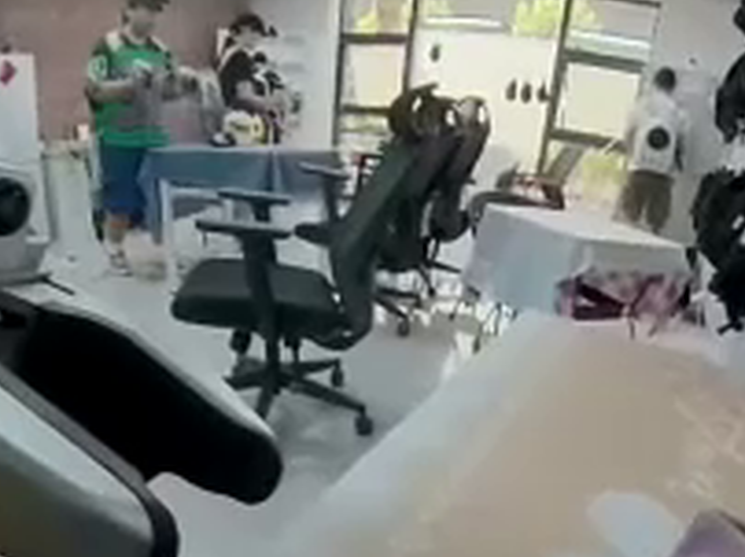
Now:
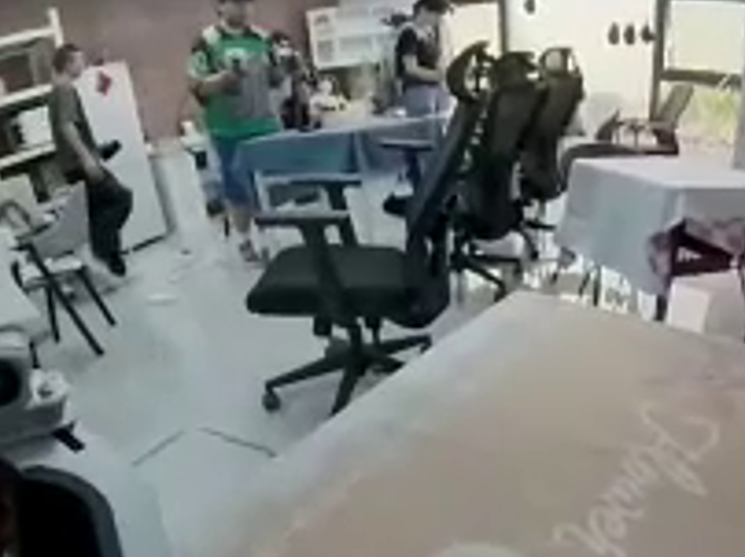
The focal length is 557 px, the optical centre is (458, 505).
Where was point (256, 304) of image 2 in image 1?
[182, 310]
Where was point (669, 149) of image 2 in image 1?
[556, 203]
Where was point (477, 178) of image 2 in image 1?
[395, 213]
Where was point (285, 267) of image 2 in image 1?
[211, 278]
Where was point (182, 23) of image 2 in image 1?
[88, 25]
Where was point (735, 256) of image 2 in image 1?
[625, 306]
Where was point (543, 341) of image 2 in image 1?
[576, 350]
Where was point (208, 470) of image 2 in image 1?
hidden
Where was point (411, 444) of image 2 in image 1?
[519, 419]
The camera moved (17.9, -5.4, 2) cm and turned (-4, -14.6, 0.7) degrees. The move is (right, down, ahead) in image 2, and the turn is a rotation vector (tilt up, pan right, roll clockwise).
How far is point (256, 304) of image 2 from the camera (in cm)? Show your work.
In image 1: (182, 310)
Lens distortion: too large to triangulate
Depth by eye ≈ 149.0 cm
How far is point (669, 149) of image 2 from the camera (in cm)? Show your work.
In image 1: (556, 203)
Lens distortion: too large to triangulate
Depth by eye ≈ 376.3 cm
